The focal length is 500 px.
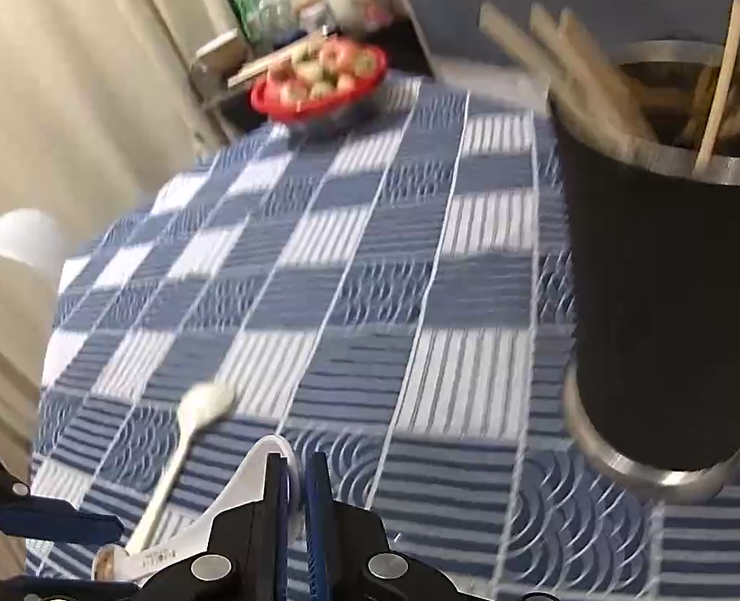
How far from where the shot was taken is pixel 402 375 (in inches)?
11.81

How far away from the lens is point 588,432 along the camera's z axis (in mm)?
222

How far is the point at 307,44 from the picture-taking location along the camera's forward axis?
79.7 centimetres

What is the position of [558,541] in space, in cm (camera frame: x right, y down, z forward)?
(9.0, 10.5, 19.7)

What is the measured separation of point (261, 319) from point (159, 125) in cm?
109.1

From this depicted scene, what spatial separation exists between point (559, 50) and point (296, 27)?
2.995ft

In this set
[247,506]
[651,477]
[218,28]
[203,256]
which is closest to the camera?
[247,506]

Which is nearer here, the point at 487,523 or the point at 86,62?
the point at 487,523

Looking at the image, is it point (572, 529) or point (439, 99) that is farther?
point (439, 99)

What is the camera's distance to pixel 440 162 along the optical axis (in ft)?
1.547

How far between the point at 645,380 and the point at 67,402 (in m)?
0.457

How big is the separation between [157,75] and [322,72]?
81.3 centimetres

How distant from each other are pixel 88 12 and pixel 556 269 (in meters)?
1.286

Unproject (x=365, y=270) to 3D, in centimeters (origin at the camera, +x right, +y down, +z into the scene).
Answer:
(-0.3, -2.3, 38.7)

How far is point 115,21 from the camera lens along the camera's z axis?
101.7 cm

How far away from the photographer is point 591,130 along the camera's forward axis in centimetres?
12.9

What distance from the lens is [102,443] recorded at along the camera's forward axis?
1.127 feet

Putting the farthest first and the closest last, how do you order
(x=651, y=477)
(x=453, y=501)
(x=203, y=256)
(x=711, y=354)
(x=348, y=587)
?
(x=203, y=256)
(x=453, y=501)
(x=651, y=477)
(x=711, y=354)
(x=348, y=587)

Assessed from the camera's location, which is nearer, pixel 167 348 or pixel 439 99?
pixel 167 348

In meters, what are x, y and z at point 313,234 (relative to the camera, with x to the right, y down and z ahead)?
(-0.050, -0.061, 0.454)

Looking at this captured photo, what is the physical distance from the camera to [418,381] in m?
0.293

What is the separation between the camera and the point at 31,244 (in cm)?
90.6

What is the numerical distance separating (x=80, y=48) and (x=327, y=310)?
1.184 metres
